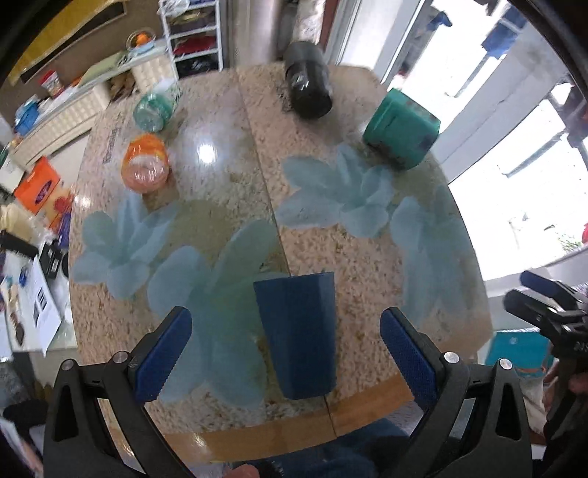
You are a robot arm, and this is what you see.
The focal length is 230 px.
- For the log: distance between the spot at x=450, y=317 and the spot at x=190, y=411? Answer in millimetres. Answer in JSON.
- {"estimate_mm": 371}
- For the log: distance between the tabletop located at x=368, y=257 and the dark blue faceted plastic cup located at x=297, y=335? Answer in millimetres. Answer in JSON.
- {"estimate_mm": 142}
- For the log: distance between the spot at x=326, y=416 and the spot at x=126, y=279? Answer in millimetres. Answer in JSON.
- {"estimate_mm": 296}
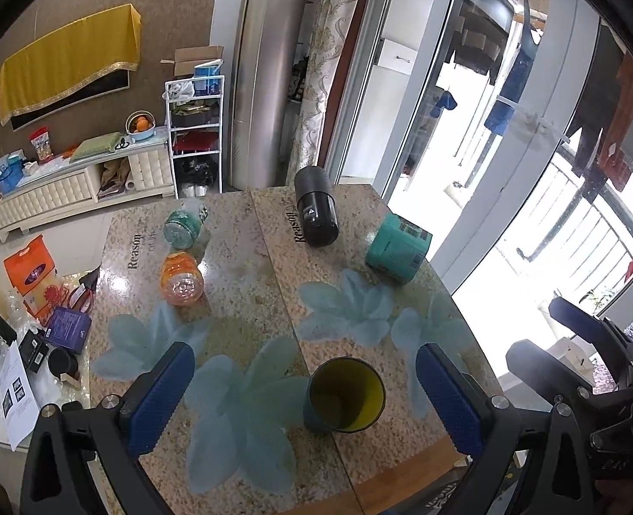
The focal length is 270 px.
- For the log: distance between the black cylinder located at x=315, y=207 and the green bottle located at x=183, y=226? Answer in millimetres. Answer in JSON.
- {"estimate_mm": 233}
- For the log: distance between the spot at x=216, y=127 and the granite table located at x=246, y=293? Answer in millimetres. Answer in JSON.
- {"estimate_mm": 1402}
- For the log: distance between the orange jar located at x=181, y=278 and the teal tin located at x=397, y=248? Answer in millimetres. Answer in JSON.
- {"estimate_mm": 336}
